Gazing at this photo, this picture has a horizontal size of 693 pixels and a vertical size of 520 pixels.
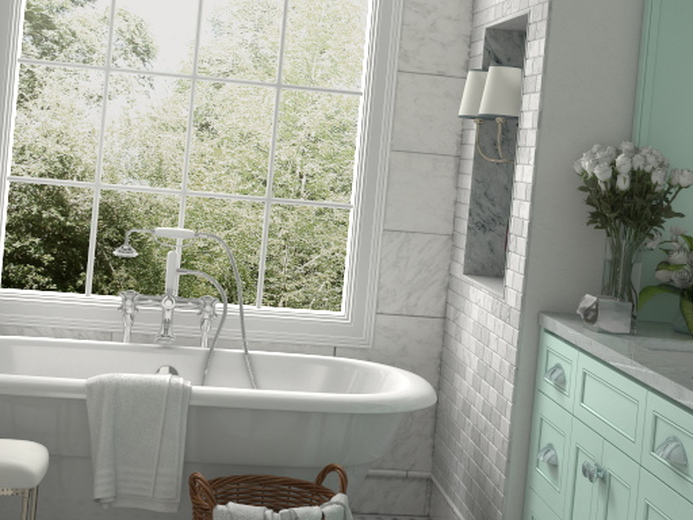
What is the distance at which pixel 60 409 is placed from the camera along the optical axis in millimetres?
4367

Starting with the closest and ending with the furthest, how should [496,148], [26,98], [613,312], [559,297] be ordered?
[613,312]
[559,297]
[496,148]
[26,98]

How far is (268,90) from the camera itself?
10.4 meters

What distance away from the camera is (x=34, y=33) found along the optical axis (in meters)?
10.1

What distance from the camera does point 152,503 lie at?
434 centimetres

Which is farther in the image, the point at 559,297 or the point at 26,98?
the point at 26,98

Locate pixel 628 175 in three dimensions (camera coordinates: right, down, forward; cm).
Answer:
(96, -29, 405)

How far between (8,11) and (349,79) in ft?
18.2

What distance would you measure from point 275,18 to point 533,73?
6.28m

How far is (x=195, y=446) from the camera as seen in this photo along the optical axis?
4.46m

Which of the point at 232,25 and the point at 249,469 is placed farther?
the point at 232,25

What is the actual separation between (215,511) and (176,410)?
52cm

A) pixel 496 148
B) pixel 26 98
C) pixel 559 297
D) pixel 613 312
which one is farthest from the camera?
pixel 26 98

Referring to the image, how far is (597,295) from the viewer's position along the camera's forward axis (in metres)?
4.08

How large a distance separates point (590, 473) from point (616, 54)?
61.8 inches

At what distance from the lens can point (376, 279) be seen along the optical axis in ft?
18.1

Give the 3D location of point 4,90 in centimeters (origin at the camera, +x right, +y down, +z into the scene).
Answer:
(-149, -74, 523)

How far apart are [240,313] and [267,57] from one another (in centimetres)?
554

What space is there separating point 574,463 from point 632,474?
0.50 m

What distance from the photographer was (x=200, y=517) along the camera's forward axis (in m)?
4.02

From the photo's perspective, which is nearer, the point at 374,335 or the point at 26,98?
the point at 374,335

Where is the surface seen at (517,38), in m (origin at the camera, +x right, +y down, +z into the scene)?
(0.75, -0.97, 5.21)

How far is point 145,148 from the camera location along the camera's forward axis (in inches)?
407
